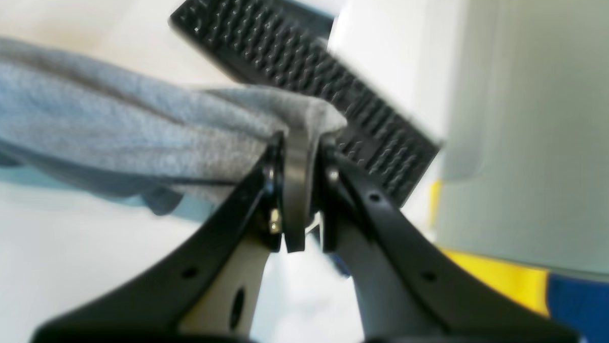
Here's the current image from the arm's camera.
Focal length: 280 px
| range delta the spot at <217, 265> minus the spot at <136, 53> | -343mm |
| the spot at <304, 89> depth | 420mm |
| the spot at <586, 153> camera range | 282mm |
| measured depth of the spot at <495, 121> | 403mm |
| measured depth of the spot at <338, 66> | 432mm |
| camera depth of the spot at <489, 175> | 386mm |
